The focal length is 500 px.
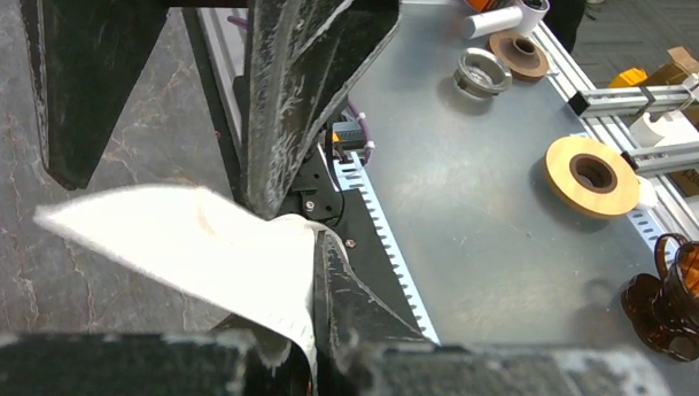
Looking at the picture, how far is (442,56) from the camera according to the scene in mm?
718

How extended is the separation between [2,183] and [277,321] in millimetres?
443

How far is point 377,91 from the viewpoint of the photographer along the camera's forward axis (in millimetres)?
634

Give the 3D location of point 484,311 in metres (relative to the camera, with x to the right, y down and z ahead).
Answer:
(0.133, 0.112, 0.502)

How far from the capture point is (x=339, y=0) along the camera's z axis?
0.129m

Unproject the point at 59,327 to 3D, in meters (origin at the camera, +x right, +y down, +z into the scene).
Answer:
(-0.223, 0.100, 0.369)

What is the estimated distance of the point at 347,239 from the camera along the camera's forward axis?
1.617ft

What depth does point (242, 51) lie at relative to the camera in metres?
0.598

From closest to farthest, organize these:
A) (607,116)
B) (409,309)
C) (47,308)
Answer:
(47,308), (409,309), (607,116)

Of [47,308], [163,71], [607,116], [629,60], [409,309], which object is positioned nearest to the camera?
[47,308]

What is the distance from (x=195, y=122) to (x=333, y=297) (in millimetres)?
465

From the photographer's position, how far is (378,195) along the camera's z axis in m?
0.540

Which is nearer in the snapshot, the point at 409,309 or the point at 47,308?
the point at 47,308

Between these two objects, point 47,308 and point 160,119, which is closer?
point 47,308

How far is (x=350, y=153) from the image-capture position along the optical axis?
562 millimetres

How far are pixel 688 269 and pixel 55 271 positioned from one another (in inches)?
24.26

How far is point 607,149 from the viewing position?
2.152 feet

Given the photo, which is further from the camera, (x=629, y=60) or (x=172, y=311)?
(x=629, y=60)

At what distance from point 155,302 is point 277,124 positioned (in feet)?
1.123

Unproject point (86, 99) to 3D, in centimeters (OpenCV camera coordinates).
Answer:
(-7.3, -2.7, 13.2)

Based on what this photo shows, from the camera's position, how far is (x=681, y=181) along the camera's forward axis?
767 millimetres

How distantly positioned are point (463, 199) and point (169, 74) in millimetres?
363
